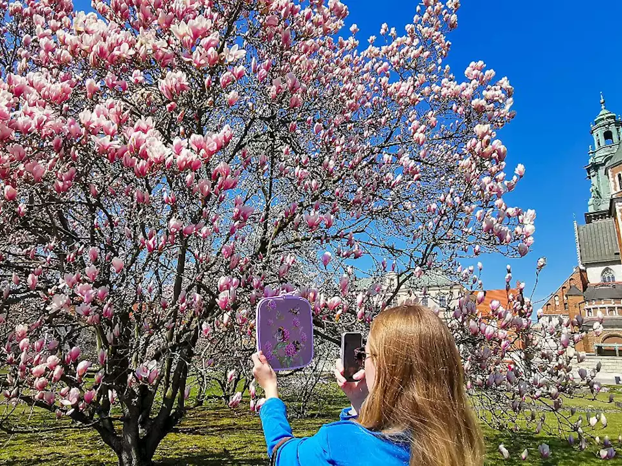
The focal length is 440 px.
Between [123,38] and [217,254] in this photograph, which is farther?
[217,254]

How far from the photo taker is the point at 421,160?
4.42 meters

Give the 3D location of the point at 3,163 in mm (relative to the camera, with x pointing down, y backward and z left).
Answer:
(-353, -2099, 1550)

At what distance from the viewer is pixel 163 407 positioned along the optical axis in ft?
14.4

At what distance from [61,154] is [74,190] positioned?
594mm

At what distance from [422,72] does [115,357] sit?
14.9 ft

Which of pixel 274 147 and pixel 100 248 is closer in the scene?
pixel 100 248

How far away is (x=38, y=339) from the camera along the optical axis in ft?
8.49

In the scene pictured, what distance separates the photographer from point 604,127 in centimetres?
5669

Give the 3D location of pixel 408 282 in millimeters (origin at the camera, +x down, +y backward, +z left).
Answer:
(457, -4143, -886)

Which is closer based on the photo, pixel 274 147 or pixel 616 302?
pixel 274 147

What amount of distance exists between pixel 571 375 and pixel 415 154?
7.61 ft

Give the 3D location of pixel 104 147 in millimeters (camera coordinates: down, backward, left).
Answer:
(-459, -2261, 1100)

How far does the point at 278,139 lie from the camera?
4.10m

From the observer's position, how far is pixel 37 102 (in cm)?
238

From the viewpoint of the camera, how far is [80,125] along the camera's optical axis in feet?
8.22

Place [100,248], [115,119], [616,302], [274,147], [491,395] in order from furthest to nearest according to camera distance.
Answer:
[616,302] → [274,147] → [491,395] → [100,248] → [115,119]

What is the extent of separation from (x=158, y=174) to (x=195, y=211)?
0.46m

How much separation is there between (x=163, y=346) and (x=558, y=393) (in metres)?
2.91

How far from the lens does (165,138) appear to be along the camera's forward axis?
318 centimetres

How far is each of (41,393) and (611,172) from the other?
151 feet

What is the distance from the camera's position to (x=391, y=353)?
1274mm

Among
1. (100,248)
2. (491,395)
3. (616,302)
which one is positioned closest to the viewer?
(100,248)
